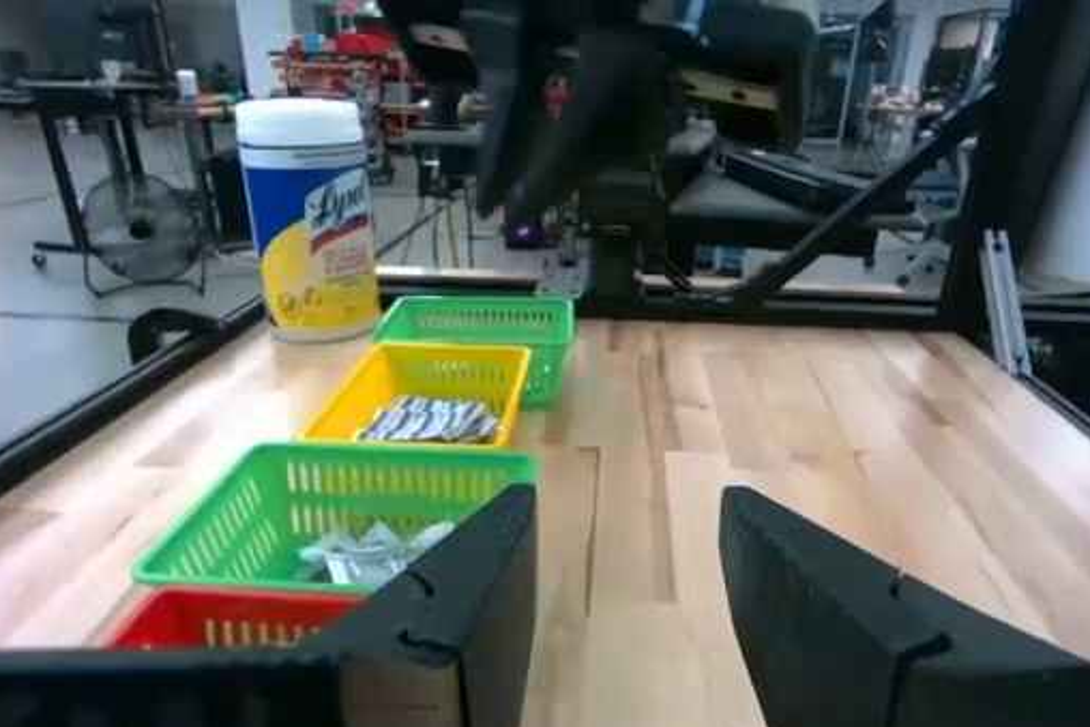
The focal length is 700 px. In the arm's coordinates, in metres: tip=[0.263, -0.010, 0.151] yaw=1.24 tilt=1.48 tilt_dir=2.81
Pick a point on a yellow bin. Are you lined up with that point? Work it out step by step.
Yellow bin: pixel (423, 421)
Going straight down, the gripper lands: below the image
Error right in the image ≈ -0.114 m
Error up in the image ≈ 0.349 m
Image right, in the arm's axes = (cos(yaw), sin(yaw)) = (cos(1.24), sin(1.24)) = (0.325, 0.946)
Image up, in the arm's axes = (-sin(yaw), cos(yaw)) = (-0.946, 0.325)
Move = error right × image right + error up × image up = -0.114 × (0.325, 0.946) + 0.349 × (-0.946, 0.325) = (-0.367, 0.006) m
Target = tip + move = (0.263, -0.010) + (-0.367, 0.006) = (-0.104, -0.004) m
Distance to move = √((-0.367)² + 0.006²) = 0.367 m
Lined up (within 0.02 m)? 0.367 ≥ 0.02, so no
